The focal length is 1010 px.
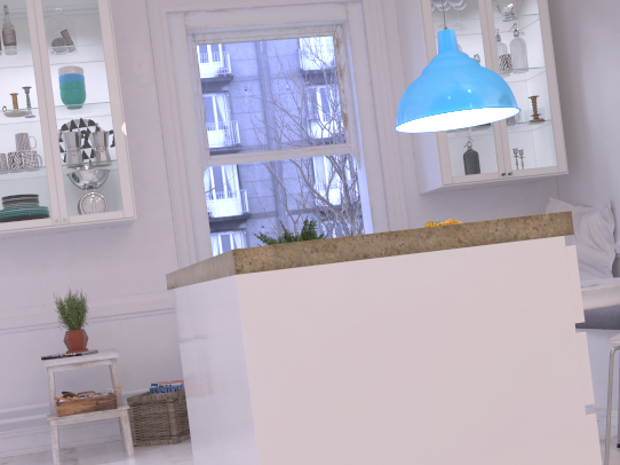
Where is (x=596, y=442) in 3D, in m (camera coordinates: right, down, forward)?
(0.54, 0.40, 1.91)

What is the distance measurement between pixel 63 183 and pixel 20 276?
68 cm

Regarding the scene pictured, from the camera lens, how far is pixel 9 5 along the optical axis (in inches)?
217

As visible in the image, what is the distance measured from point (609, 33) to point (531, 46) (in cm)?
50

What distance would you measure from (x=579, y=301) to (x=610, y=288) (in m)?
1.87

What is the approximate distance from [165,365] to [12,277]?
40.2 inches

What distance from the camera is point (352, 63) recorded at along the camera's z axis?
21.0 ft

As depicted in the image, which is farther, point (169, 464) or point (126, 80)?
point (126, 80)

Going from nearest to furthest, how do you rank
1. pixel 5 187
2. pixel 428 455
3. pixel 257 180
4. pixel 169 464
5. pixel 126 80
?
pixel 428 455 → pixel 169 464 → pixel 5 187 → pixel 126 80 → pixel 257 180

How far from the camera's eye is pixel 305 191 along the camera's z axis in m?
9.70

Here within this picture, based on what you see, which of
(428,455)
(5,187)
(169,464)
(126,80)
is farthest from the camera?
(126,80)

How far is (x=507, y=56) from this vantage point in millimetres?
6193

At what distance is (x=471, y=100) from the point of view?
4.36m

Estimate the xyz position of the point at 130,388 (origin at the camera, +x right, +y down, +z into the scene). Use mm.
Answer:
(-1052, 917, 5888)

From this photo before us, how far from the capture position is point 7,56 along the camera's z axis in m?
5.49

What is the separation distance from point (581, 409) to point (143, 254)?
4329mm

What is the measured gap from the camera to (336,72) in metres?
6.50

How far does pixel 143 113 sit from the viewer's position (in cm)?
604

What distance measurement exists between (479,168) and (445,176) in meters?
0.22

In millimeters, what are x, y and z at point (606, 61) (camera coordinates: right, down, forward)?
(1700, -976, 5943)

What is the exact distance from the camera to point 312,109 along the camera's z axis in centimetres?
644

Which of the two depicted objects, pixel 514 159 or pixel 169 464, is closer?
pixel 169 464
